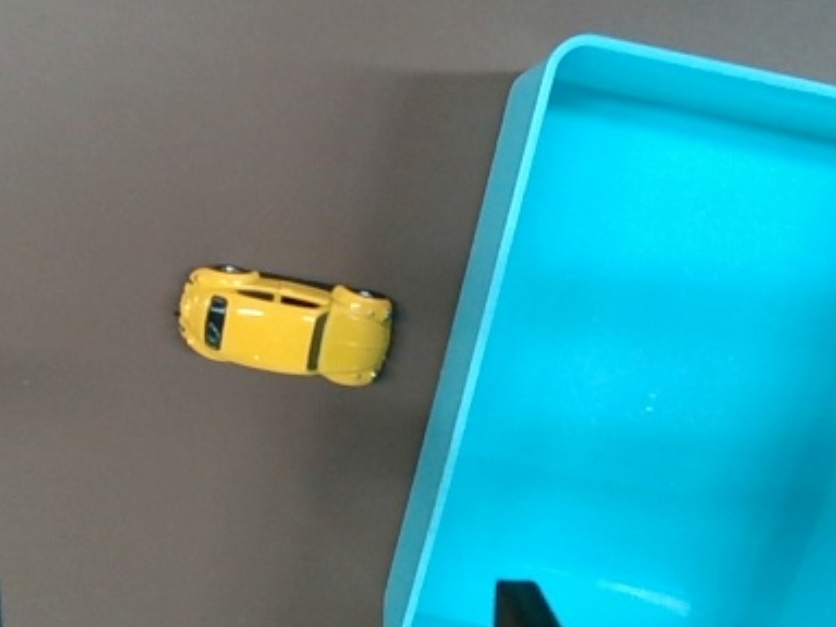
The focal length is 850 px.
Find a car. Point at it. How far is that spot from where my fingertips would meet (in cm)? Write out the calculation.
Where the fingertips would meet: pixel (254, 599), depth ≈ 16.4 cm
Car: pixel (244, 316), depth ≈ 40.3 cm
Ahead = object depth − fingertip depth = 40.3 − 16.4 = 23.9 cm
Right of the fingertips ≈ -2.0 cm
Down from the fingertips ≈ -4.8 cm
Straight-line distance = √(ahead² + right² + down²) = √(23.9² + (-2.0)² + (-4.8)²) = 24.5 cm
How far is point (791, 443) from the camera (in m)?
0.444
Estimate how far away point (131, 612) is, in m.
0.474
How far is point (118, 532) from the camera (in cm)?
46.3
